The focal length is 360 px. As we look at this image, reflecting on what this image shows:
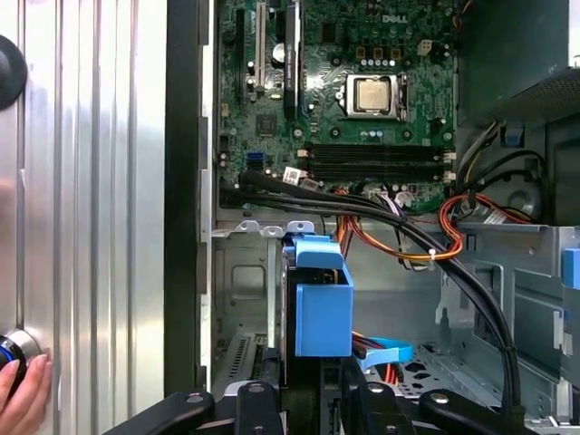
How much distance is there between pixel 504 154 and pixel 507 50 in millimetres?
123

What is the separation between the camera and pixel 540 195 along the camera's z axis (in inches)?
15.10

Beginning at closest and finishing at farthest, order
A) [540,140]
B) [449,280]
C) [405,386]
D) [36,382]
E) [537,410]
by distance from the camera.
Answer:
[537,410]
[405,386]
[449,280]
[36,382]
[540,140]

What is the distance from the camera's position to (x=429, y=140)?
375 mm

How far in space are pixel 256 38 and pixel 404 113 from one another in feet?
0.554

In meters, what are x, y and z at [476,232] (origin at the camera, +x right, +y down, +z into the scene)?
(0.174, 0.010, 0.333)

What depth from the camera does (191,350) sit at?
0.212 m

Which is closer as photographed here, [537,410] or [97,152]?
[537,410]

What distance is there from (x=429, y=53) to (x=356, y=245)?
216 mm

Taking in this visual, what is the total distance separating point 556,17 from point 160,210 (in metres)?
0.374

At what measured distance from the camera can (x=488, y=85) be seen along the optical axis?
33.0 centimetres

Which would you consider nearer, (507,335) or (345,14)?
(507,335)

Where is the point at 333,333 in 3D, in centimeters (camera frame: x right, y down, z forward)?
(1.5, 3.9, 12.3)

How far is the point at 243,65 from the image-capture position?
0.364 metres

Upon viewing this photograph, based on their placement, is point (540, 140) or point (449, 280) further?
point (540, 140)

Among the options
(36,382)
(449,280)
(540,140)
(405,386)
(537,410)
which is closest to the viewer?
(537,410)

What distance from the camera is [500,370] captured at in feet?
0.959

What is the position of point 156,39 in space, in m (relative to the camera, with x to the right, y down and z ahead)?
(-0.145, -0.197, 0.384)

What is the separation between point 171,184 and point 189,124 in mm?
37

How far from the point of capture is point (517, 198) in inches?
15.23

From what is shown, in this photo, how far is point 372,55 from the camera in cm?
37.1

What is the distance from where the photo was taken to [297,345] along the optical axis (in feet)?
0.400

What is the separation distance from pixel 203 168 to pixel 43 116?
0.913 ft
